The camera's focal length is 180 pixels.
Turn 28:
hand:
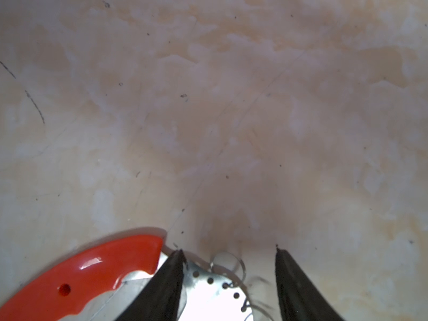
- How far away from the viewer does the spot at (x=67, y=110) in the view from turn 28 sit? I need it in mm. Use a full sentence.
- Looking through the camera, the spot at (x=67, y=110) in the view from turn 28 is about 124 mm away.
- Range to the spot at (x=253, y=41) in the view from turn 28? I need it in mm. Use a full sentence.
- The spot at (x=253, y=41) in the view from turn 28 is at a depth of 124 mm.
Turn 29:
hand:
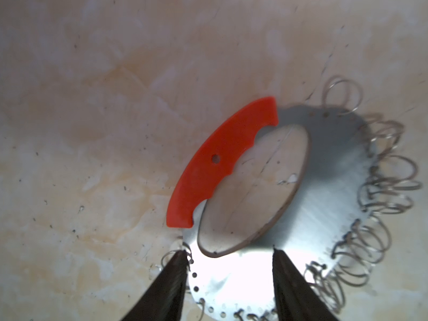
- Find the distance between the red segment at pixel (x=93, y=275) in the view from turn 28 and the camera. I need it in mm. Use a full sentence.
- The photo places the red segment at pixel (x=93, y=275) in the view from turn 28 at a depth of 116 mm.
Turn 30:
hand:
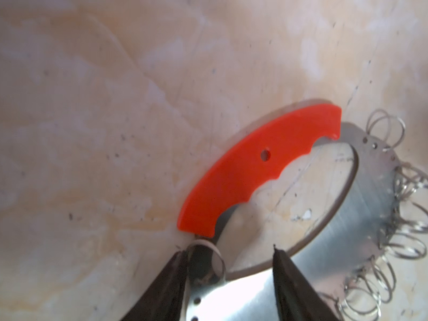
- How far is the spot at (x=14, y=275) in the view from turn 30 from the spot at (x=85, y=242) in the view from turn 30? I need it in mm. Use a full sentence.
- The estimated distance from the spot at (x=85, y=242) in the view from turn 30 to the spot at (x=14, y=275) in the view from turn 30 is 29 mm.
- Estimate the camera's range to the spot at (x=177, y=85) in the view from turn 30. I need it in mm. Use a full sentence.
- Seen from the camera, the spot at (x=177, y=85) in the view from turn 30 lies at a depth of 98 mm.
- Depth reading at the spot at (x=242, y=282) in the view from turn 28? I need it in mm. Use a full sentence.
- The camera is separated from the spot at (x=242, y=282) in the view from turn 28 by 116 mm.
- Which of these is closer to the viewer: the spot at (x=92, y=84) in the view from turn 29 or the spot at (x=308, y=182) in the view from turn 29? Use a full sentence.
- Of the spot at (x=92, y=84) in the view from turn 29 and the spot at (x=308, y=182) in the view from turn 29, the camera is closer to the spot at (x=308, y=182) in the view from turn 29.
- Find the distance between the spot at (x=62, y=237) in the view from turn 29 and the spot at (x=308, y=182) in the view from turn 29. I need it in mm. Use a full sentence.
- The distance from the spot at (x=62, y=237) in the view from turn 29 to the spot at (x=308, y=182) in the view from turn 29 is 202 mm.
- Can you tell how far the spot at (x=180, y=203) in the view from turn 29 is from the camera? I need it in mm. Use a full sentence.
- The camera is separated from the spot at (x=180, y=203) in the view from turn 29 by 144 mm.
